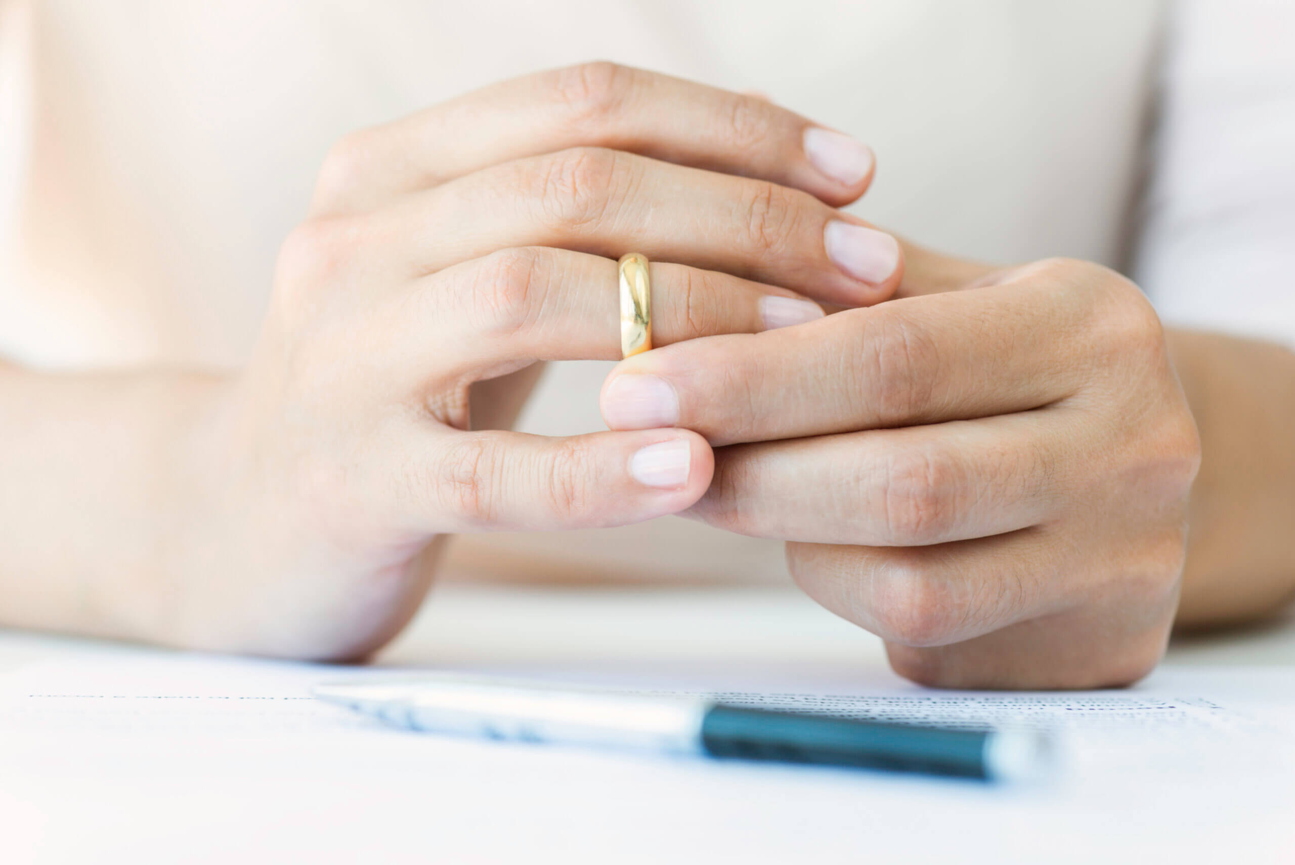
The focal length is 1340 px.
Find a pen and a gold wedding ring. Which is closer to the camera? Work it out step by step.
Pen: at (687, 728), depth ≈ 22.2 cm
Gold wedding ring: at (635, 304), depth ≈ 27.9 cm
Compare the depths: 22.2 < 27.9
Answer: pen
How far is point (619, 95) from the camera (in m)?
0.308
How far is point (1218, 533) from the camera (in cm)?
35.8
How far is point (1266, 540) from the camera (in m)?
0.368
